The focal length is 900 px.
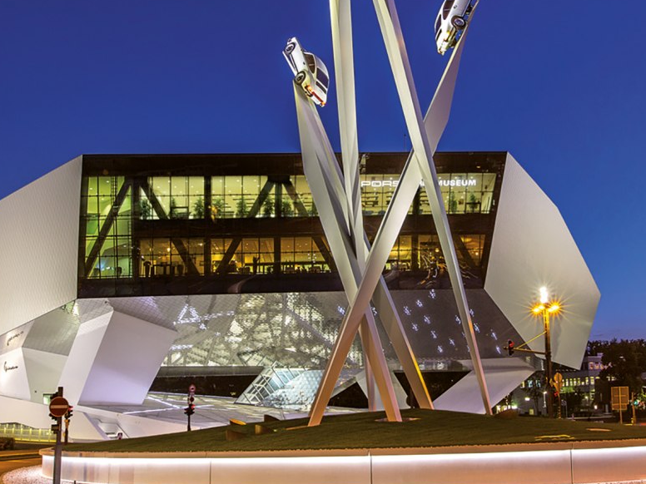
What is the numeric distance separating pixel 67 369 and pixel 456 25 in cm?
3698

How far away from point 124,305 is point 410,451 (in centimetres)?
4096

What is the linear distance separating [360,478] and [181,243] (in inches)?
1621

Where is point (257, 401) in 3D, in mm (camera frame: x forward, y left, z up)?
(59799, 4275, -10493)

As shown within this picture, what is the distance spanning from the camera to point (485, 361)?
57692 mm

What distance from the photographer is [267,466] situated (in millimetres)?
17923

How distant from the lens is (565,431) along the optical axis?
1990 centimetres

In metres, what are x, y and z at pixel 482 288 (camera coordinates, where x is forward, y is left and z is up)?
(56.45, -10.06, -2.91)

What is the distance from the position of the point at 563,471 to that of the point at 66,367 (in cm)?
4185

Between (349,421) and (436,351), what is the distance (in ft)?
113

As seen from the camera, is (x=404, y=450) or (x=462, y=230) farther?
(x=462, y=230)

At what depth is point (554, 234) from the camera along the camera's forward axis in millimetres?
57247

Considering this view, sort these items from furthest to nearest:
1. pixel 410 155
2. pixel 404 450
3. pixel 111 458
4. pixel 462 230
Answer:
pixel 462 230, pixel 410 155, pixel 111 458, pixel 404 450

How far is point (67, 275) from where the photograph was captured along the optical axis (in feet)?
183

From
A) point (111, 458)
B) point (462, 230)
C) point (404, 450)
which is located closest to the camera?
point (404, 450)

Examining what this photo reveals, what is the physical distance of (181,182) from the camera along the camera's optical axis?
56.8 metres

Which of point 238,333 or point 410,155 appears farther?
point 238,333

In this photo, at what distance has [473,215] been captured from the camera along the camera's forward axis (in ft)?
185

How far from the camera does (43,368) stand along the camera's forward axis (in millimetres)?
56449

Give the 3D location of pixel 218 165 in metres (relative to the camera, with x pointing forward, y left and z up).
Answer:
(56.53, 6.46, 4.79)

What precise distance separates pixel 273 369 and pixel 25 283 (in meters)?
16.4

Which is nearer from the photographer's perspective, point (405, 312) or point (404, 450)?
point (404, 450)

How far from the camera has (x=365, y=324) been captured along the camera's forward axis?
24325 millimetres
